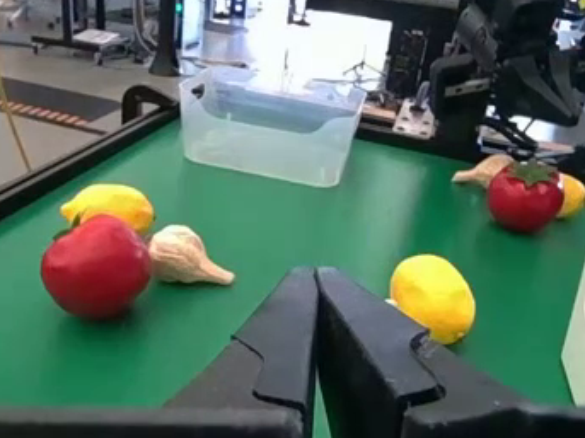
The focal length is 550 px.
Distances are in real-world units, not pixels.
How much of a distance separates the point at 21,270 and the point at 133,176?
19.0 cm

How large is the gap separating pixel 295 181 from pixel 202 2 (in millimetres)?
4378

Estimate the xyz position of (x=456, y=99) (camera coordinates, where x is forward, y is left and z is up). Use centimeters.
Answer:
(54.8, -16.0, 11.7)

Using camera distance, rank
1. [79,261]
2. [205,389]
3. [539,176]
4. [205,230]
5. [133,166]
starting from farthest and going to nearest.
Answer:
[133,166] → [539,176] → [205,230] → [79,261] → [205,389]

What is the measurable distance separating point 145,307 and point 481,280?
10.66 inches

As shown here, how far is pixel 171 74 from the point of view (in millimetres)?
4156

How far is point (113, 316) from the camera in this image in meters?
0.36

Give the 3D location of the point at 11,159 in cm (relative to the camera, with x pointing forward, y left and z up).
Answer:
(260.7, 137.3, 29.1)

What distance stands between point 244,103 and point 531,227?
368mm

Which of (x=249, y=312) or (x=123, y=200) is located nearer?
(x=249, y=312)

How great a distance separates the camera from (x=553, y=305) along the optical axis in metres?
0.44

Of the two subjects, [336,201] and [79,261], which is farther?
[336,201]

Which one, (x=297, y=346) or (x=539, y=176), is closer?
(x=297, y=346)

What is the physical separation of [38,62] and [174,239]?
4358mm

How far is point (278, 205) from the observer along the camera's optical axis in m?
0.54

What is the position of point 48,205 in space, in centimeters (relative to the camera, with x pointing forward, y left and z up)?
(48.7, 22.1, 1.2)

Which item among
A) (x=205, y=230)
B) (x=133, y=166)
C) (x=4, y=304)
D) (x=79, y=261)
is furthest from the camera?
(x=133, y=166)

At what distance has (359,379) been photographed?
0.08 metres

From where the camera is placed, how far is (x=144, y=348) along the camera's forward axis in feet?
1.12

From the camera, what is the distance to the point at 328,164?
1.921 ft

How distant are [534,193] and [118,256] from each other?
0.39 meters

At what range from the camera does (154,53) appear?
447.5 centimetres

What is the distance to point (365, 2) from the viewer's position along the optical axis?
1.29 metres
